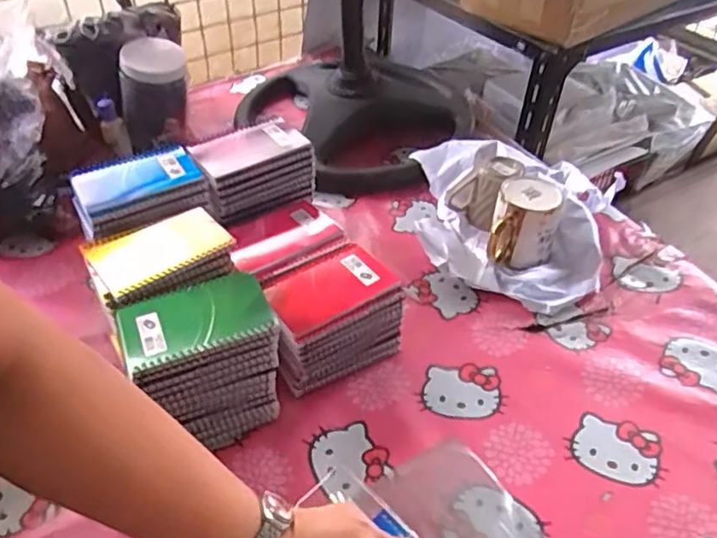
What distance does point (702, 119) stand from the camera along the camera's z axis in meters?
1.25

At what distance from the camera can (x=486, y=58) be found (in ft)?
4.39

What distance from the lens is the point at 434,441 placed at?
2.051 ft

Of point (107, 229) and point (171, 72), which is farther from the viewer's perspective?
point (171, 72)

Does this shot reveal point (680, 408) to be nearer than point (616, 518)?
No

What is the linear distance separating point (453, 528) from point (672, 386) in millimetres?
299

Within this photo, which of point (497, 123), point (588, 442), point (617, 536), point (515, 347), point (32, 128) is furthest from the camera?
point (497, 123)

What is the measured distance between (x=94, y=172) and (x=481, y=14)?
0.69 m

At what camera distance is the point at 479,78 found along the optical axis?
1262 mm

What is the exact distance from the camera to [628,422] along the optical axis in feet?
2.13

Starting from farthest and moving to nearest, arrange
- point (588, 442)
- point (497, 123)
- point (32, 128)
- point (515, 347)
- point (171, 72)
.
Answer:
point (497, 123) → point (171, 72) → point (32, 128) → point (515, 347) → point (588, 442)

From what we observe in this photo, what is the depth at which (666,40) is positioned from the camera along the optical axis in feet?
5.14

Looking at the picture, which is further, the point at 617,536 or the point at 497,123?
the point at 497,123

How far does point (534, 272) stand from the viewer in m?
0.79

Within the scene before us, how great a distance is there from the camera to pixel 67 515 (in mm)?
567

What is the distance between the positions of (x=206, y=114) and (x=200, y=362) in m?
0.69

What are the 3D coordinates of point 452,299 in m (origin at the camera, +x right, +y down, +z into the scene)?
(0.116, 0.036, 0.771)

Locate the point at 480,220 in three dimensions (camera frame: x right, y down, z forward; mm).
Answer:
(171, -68, 872)

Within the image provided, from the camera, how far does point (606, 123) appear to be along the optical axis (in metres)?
1.17

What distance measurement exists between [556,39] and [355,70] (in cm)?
31.3

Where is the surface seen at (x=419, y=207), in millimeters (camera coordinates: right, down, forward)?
(88, -91, 903)

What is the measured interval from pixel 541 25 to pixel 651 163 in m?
0.47

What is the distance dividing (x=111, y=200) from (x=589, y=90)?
981 mm
